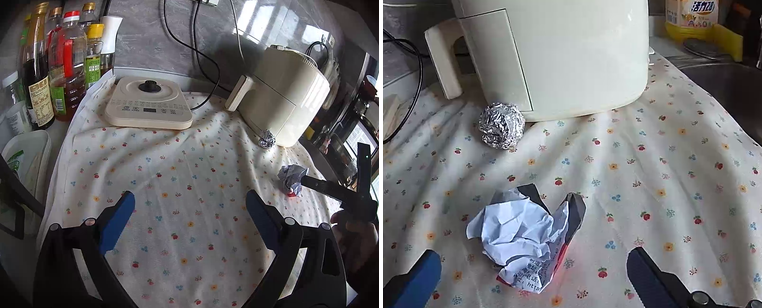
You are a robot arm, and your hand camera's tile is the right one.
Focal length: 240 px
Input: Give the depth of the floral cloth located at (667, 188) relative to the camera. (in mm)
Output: 191 mm from the camera.
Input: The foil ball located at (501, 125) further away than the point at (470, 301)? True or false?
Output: true
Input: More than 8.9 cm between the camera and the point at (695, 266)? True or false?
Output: true
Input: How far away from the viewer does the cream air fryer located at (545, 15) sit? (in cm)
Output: It's about 17.3 cm away.
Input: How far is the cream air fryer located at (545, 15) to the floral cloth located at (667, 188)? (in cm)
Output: Around 17.7 cm.
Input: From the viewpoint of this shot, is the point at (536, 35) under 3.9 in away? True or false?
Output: false
